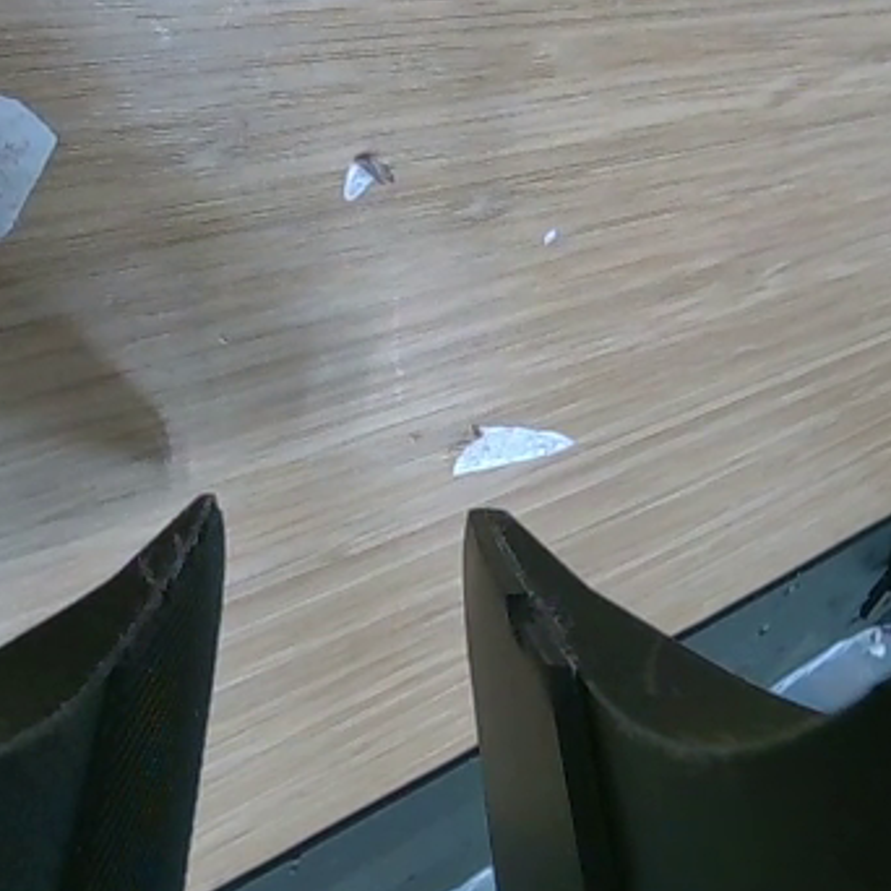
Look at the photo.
| fingertip plane to the small white scrap @ (14, 147) | 0.5 cm |
| left or right the small white scrap @ (14, 147) | left |
